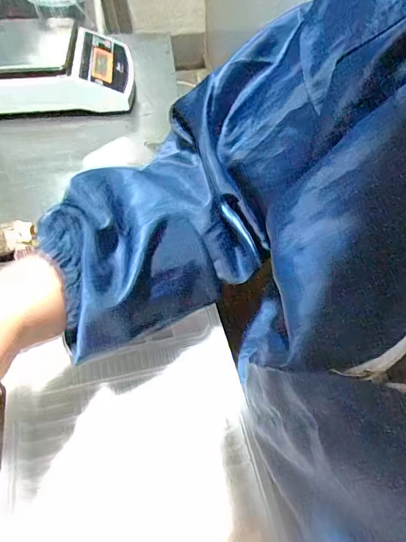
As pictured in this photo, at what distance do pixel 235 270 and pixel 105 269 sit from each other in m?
0.11

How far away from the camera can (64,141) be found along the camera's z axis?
685mm

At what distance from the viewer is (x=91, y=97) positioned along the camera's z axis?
663mm

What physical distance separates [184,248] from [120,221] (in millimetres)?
51

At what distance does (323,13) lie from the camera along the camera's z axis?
238mm

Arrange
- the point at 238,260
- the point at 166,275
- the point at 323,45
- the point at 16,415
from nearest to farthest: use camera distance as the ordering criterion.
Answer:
1. the point at 323,45
2. the point at 166,275
3. the point at 238,260
4. the point at 16,415

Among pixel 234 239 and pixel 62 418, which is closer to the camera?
pixel 234 239

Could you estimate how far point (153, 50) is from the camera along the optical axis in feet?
2.89

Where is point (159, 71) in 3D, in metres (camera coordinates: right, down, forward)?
(-0.101, -0.464, 0.934)

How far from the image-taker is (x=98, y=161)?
67.0cm

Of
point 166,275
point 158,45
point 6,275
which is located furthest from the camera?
point 158,45

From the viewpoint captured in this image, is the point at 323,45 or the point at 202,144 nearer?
the point at 323,45

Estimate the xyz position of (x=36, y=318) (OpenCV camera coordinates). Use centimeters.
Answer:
(-10.5, 2.9, 25.9)

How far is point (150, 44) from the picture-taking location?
0.88 m

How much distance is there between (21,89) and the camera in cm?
63.6

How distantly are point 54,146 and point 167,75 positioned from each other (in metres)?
0.41

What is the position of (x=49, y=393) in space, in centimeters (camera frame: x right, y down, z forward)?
(-14.6, 11.6, 39.6)

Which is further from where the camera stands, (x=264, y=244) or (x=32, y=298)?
(x=264, y=244)

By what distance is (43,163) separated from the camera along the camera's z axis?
27.80 inches

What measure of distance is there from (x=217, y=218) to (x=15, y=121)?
21.01 inches

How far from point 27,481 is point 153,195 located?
0.863 feet

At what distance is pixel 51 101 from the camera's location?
66.2 centimetres

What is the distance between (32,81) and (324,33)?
21.43 inches
